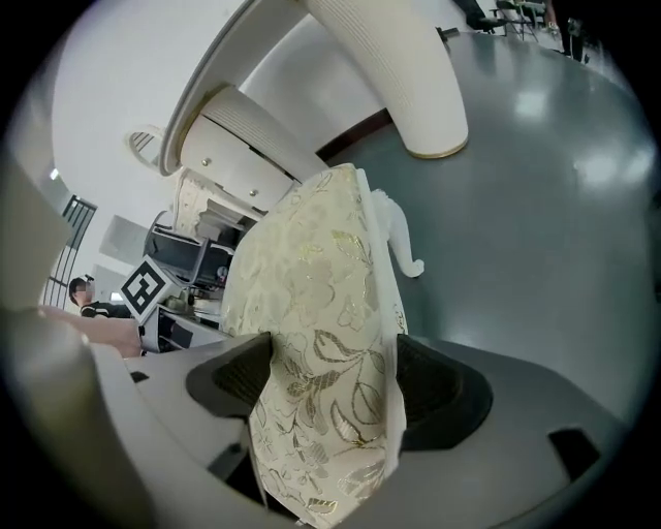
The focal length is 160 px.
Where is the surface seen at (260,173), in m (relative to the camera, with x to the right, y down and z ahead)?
(-0.268, -0.335, 0.519)

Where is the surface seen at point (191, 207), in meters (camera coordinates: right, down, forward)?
(-0.988, -0.380, 0.853)

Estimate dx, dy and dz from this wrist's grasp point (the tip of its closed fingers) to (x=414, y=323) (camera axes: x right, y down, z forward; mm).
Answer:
(236, 120, 276)

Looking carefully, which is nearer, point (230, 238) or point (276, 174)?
point (276, 174)

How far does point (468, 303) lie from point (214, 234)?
2.24 metres

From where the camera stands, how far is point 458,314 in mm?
318

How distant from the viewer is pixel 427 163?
491 millimetres

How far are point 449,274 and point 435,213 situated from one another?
0.20 metres

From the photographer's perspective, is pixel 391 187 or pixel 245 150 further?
pixel 391 187

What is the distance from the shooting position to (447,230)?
15.45 inches

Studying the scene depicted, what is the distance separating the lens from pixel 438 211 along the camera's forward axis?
0.42 m

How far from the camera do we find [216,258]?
1540 mm

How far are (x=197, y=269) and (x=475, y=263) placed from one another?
1.59 meters

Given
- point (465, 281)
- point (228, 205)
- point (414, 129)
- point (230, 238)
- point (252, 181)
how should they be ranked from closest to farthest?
point (465, 281), point (414, 129), point (252, 181), point (228, 205), point (230, 238)

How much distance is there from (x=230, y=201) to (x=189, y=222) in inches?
21.57

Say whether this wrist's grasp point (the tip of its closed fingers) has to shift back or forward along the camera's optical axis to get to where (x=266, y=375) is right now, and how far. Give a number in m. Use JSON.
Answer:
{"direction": "back", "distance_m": 0.030}

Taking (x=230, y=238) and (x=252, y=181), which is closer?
(x=252, y=181)

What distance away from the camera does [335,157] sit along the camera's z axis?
91.8 cm

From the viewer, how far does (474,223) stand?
344 mm

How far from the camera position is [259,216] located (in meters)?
1.03

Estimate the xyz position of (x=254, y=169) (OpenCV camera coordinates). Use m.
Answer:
(-0.287, -0.341, 0.503)

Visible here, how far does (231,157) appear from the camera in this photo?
1.449 feet

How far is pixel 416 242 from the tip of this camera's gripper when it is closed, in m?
0.45

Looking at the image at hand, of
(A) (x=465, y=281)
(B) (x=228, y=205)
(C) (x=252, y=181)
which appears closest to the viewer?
(A) (x=465, y=281)

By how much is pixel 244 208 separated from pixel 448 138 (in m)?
1.15

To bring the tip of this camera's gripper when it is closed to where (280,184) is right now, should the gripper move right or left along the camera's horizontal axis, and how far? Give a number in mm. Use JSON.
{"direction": "left", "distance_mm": 199}

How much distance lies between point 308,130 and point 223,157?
2.065 feet
